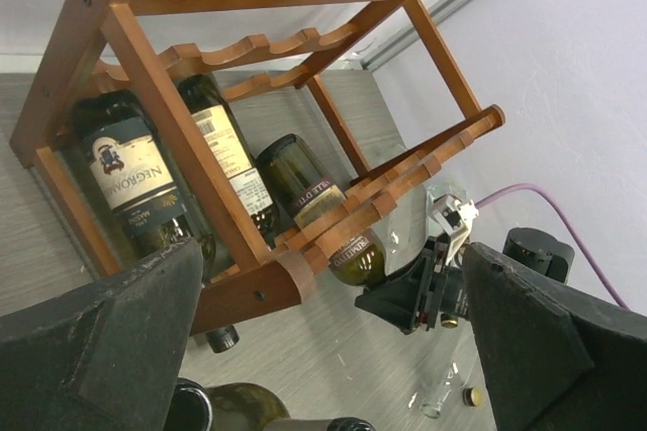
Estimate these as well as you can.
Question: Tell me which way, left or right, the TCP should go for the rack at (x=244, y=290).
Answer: Left.

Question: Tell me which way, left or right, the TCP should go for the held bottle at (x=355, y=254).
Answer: Right.

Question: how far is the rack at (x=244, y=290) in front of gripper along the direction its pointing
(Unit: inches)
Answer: 1.9 inches.

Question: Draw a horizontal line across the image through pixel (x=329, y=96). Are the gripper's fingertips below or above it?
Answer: Below.

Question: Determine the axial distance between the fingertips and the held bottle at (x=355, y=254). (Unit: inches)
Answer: 7.8 inches.

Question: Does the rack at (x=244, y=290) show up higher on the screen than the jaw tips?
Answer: No.

